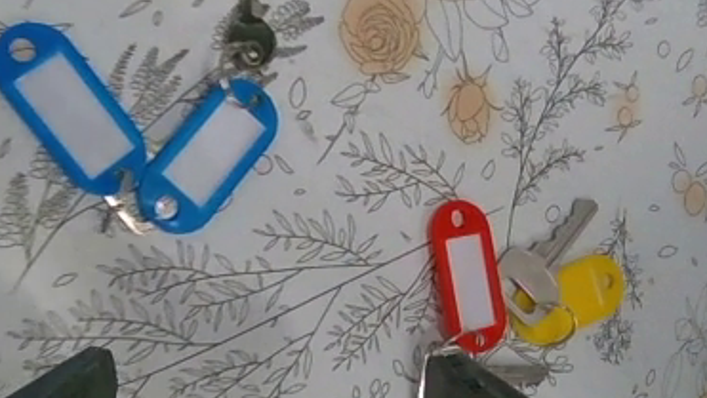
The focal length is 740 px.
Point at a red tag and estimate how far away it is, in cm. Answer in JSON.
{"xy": [460, 233], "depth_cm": 23.5}
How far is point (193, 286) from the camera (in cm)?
20.6
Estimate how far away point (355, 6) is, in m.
0.221
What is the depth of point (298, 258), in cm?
21.8
